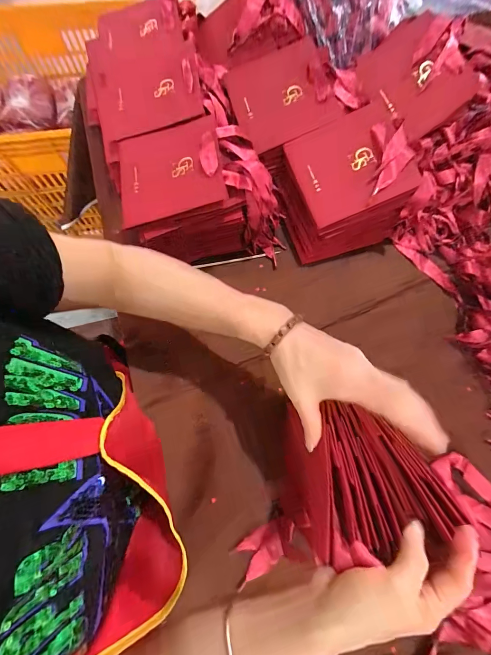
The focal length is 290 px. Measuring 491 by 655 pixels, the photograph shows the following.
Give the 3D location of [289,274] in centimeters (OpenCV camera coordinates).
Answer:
(7.1, -8.5, 46.4)

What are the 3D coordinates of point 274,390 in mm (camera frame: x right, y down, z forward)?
(39, 87, 396)

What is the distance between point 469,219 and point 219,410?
477mm

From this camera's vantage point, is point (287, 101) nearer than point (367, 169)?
No

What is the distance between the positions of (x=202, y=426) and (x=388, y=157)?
0.424 metres

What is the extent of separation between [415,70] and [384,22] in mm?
107

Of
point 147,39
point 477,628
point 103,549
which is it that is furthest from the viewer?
point 147,39

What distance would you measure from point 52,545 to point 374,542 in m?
0.223

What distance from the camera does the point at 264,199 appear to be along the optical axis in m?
0.371

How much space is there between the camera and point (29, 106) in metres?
0.912

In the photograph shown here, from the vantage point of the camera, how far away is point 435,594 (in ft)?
0.686

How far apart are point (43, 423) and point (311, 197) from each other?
393 mm

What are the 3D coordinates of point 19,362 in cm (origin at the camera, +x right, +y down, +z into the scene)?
(-13.5, 2.1, 17.3)

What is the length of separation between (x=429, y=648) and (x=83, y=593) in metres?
0.375

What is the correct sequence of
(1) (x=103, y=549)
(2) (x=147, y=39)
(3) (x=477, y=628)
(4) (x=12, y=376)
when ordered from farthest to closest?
(2) (x=147, y=39)
(3) (x=477, y=628)
(1) (x=103, y=549)
(4) (x=12, y=376)

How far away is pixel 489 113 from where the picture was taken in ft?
1.546

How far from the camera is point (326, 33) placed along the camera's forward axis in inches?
18.29

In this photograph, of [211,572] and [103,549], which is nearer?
[103,549]

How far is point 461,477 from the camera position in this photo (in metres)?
0.371

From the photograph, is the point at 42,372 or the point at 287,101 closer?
the point at 42,372

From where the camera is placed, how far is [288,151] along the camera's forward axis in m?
0.416

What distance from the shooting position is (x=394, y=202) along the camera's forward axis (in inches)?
15.21

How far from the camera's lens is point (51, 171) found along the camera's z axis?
2.461 ft
